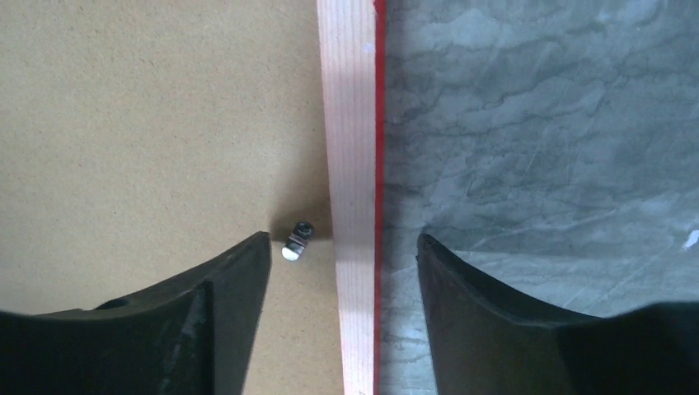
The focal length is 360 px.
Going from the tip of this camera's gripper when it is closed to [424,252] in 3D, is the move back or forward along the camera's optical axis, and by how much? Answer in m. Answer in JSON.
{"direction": "back", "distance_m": 0.019}

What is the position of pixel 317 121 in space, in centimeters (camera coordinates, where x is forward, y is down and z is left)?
(13.4, -2.8, 1.4)

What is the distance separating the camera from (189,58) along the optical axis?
0.132 meters

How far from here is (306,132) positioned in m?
0.137

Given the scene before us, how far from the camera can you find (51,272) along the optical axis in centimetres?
21.2

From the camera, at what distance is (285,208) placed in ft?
0.519

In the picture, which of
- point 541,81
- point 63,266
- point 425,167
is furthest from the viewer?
point 63,266

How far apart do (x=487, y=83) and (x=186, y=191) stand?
13.2 centimetres

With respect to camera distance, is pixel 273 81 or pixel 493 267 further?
pixel 493 267

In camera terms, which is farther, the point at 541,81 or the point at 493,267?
the point at 493,267

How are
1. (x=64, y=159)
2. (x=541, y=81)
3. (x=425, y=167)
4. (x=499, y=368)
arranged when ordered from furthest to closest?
1. (x=64, y=159)
2. (x=425, y=167)
3. (x=541, y=81)
4. (x=499, y=368)

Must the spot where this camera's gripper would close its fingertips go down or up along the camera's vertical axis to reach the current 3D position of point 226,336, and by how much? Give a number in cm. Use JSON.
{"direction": "down", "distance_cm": 2.0}

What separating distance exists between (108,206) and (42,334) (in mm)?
149

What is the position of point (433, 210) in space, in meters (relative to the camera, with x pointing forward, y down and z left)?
(0.143, 0.006, -0.031)

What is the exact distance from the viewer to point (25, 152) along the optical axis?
16.3 centimetres

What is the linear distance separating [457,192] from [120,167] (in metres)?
0.144

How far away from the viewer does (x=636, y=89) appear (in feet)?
0.347

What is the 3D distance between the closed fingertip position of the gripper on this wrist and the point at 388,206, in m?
0.024

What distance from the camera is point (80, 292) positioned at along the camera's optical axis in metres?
0.216

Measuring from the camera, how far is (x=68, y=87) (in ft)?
0.460

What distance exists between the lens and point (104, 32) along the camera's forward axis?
0.129 metres

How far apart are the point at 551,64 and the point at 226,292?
0.382 ft

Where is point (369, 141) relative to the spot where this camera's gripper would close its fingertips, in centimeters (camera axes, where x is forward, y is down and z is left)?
(-2.3, -3.8, -1.1)

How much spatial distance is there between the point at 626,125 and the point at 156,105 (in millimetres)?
169

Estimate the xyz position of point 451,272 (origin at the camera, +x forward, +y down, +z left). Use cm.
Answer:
(9.8, 2.1, -2.6)

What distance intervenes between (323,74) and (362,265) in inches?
3.26

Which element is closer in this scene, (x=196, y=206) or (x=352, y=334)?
(x=196, y=206)
